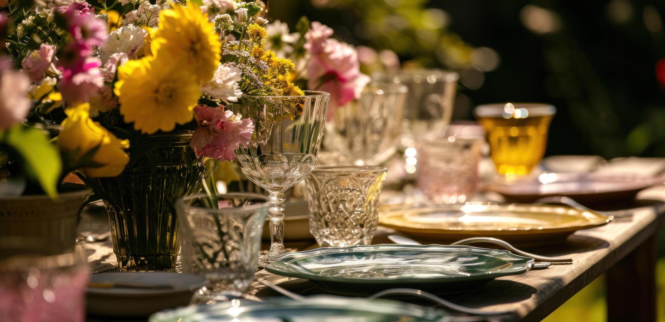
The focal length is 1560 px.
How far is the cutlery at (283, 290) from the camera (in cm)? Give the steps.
Edge pixels: (256, 279), (303, 299)
Real span ≈ 4.6 cm
Span in pixels = √((303 − 256)² + (299 − 279)²) = 51 px
Distance = focal length × real span / span in pixels = 1560 × 4.6 / 51 = 140.7 cm
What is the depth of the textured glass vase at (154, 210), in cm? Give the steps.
Edge pixels: (149, 136), (149, 271)
Real span ≈ 13.2 cm
Span in pixels = 271 − 136 = 135 px
Distance = focal length × real span / span in pixels = 1560 × 13.2 / 135 = 152.5 cm
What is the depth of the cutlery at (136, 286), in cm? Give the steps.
Edge pixels: (88, 285), (173, 287)
Real span ≈ 7.6 cm
Span in pixels = √((173 − 88)² + (287 − 285)²) = 85 px
Distance = focal length × real span / span in pixels = 1560 × 7.6 / 85 = 139.5 cm
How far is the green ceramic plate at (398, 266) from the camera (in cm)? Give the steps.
Edge pixels: (266, 265), (533, 263)
Real span ≈ 25.6 cm
Span in pixels = √((533 − 266)² + (265 − 263)²) = 267 px
Distance = focal length × real span / span in pixels = 1560 × 25.6 / 267 = 149.6 cm
